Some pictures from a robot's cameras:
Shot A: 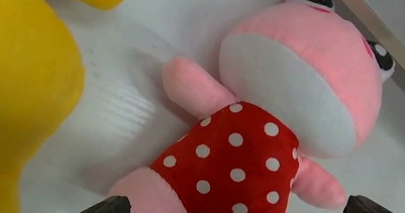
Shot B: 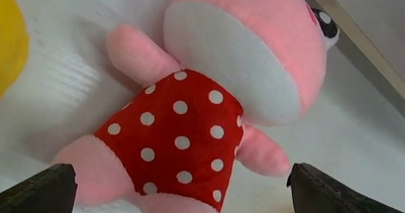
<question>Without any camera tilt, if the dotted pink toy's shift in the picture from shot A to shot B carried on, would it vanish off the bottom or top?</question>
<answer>Top</answer>
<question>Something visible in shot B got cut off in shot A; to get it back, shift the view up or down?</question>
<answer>Down</answer>
